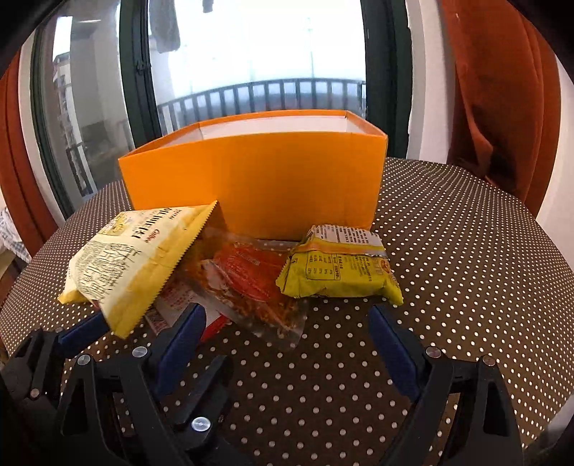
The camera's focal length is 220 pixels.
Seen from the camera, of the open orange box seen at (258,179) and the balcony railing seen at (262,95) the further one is the balcony railing.
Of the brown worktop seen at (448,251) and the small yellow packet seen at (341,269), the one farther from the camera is the brown worktop.
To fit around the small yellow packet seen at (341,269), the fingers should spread 85 mm.
